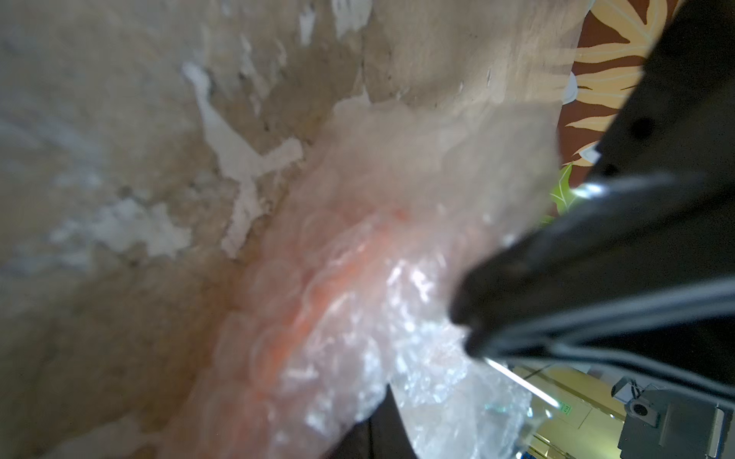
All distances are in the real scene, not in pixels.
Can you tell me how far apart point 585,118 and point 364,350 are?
0.659 metres

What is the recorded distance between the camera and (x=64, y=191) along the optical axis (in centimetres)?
3.4

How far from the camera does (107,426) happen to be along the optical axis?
4.5cm

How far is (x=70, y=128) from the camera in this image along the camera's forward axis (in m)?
0.034

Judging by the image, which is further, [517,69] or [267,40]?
[517,69]

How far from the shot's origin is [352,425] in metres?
0.062

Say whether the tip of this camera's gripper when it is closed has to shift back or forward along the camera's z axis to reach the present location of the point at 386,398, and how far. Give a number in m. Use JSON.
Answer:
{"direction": "back", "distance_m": 0.022}

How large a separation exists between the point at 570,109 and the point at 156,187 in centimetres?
67.7

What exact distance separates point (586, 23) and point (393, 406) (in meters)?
0.657

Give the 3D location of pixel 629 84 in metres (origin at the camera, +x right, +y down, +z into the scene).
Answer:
(0.461, -0.233, 0.449)

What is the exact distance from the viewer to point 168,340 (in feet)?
0.159

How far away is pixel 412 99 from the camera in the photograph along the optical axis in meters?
0.088

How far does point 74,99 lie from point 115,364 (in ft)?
0.128

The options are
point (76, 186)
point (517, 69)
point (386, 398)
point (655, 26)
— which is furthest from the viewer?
point (655, 26)

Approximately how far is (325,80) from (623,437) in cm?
110.2

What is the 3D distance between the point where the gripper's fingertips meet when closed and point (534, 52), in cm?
24.4

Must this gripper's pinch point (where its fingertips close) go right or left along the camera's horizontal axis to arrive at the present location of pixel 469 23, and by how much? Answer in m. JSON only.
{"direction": "right", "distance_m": 0.042}

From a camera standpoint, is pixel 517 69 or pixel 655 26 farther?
pixel 655 26

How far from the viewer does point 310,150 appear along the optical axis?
0.204ft

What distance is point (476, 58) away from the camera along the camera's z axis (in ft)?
0.392

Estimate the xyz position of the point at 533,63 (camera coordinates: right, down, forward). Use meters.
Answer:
(0.132, -0.121, 0.203)

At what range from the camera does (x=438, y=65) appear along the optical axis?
96 mm

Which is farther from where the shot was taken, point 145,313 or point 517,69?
point 517,69

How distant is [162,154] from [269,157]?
1.8cm

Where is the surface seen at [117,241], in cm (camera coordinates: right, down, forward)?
(-3.9, 0.2, 4.0)

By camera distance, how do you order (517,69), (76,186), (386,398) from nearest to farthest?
(76,186) → (386,398) → (517,69)

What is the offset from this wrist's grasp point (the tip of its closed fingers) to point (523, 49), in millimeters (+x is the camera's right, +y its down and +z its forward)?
(106, -162, 78)
